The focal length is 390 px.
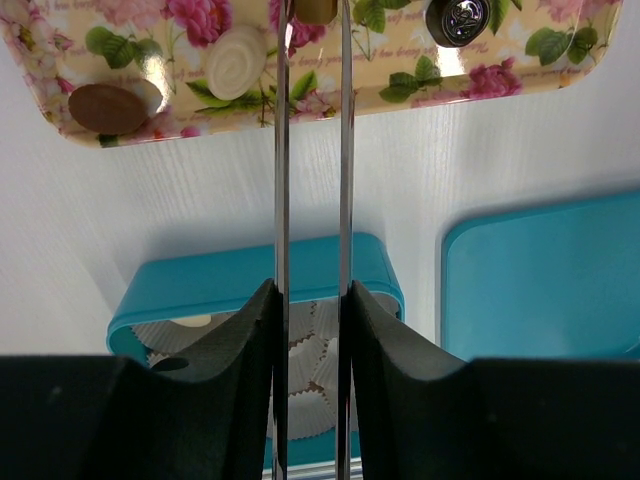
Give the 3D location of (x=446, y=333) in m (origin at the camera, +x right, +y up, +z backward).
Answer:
(0.105, -0.077, -0.329)

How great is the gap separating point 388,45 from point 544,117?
108 millimetres

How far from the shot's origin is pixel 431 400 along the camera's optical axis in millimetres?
46

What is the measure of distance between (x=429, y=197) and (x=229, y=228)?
135 millimetres

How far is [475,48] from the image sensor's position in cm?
20.9

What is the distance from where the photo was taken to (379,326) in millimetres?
98

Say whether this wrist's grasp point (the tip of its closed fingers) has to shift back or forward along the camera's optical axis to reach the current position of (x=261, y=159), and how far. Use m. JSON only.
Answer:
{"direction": "forward", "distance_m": 0.089}

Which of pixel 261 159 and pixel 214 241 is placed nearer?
pixel 261 159

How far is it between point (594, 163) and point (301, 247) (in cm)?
20.0

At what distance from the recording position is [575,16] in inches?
8.02

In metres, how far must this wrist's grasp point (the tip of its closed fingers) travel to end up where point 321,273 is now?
0.088

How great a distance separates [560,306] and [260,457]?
12.57 inches

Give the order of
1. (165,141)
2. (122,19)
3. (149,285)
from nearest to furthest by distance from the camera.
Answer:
(122,19) → (165,141) → (149,285)

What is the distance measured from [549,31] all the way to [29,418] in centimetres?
26.0

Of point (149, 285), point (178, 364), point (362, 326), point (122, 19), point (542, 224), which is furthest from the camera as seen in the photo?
point (542, 224)

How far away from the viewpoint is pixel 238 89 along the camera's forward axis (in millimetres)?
203

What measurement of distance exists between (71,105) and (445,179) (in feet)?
0.708

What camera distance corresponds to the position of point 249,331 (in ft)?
0.306

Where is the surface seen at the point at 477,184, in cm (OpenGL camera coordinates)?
(10.3, 3.8, -25.7)

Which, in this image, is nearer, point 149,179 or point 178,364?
point 178,364

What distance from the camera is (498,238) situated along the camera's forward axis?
281 millimetres

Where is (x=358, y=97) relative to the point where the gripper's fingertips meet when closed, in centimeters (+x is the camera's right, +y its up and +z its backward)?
(2.4, 9.8, -6.6)

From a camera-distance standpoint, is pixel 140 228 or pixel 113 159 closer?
pixel 113 159

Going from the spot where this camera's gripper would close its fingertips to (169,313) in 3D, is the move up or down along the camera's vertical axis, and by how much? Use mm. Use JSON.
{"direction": "down", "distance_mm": 23}

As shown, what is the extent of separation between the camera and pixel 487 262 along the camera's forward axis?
11.51 inches

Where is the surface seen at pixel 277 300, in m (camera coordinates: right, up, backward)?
(-0.014, -0.018, -0.123)

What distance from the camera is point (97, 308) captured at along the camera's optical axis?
0.294m
